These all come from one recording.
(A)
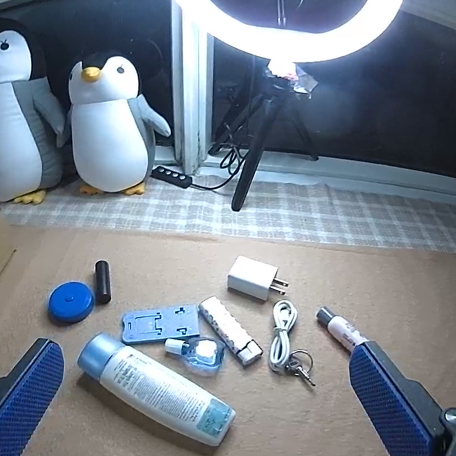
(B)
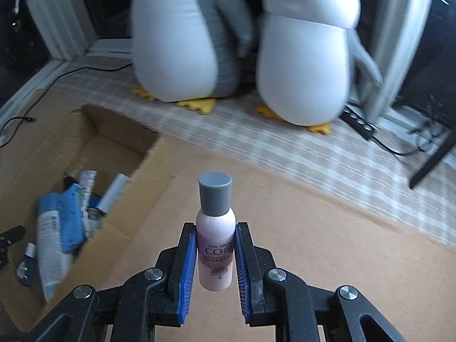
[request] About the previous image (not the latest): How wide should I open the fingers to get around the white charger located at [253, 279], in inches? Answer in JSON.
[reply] {"value_in": 1.5}
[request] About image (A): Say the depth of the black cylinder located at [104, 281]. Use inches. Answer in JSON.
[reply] {"value_in": 14.2}
